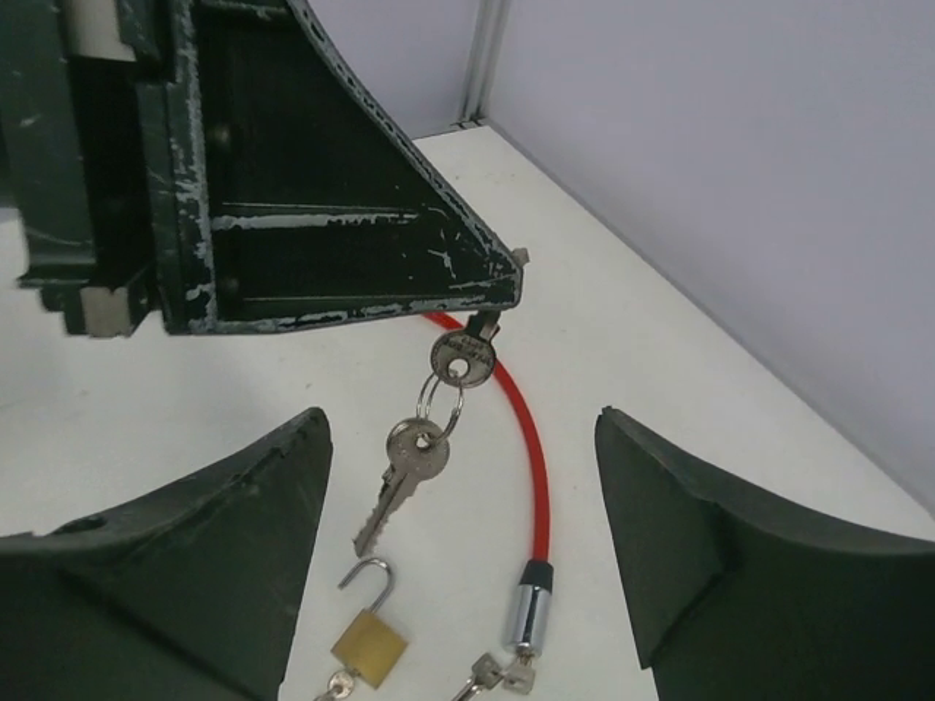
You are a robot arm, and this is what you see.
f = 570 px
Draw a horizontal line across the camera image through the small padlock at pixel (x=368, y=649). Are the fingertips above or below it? above
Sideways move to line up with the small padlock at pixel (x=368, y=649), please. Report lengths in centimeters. left: 6.1
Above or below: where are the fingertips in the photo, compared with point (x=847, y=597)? above
